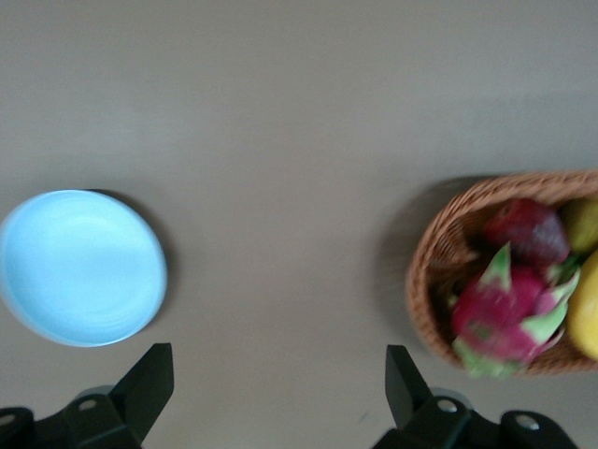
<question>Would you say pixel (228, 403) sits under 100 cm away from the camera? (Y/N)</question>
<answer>Y</answer>
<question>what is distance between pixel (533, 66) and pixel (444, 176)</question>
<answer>~16.4 cm</answer>
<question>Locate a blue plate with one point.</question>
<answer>(82, 267)</answer>
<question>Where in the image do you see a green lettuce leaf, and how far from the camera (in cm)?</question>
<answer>not in the image</answer>
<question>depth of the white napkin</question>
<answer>not found</answer>
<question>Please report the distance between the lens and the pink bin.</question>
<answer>not in the image</answer>
